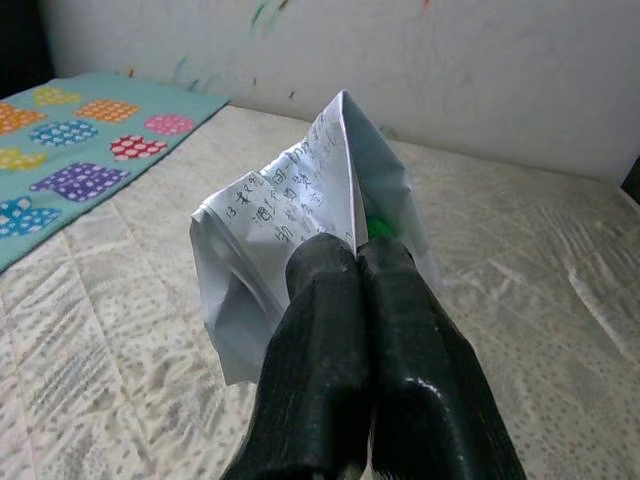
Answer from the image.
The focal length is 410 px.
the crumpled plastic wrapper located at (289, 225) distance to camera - 12.9 cm
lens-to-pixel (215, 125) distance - 109.1 cm
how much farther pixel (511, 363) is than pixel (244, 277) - 45.8 cm
